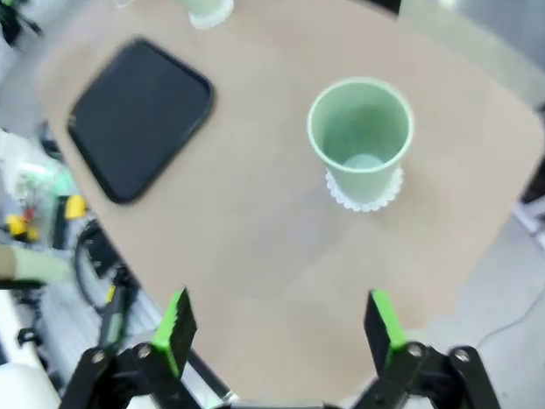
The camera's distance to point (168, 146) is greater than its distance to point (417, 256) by 134 mm.
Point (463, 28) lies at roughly 1286 mm from the camera.
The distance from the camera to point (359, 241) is 385 mm.
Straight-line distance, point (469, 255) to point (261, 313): 277 mm.
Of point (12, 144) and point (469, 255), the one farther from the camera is point (12, 144).
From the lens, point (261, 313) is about 400 mm away.
